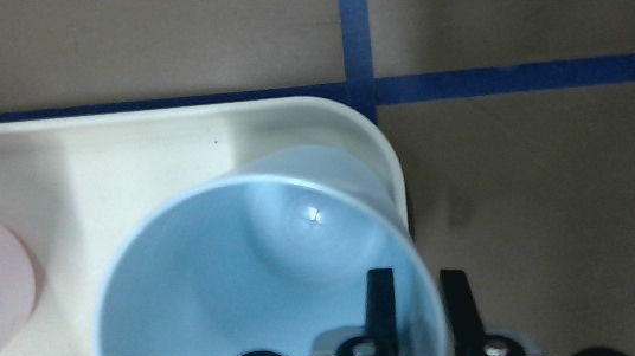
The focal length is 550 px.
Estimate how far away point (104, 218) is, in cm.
20.0
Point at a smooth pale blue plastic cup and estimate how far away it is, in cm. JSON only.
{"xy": [251, 263], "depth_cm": 19.0}
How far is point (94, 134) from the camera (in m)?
0.20
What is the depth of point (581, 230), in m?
0.20
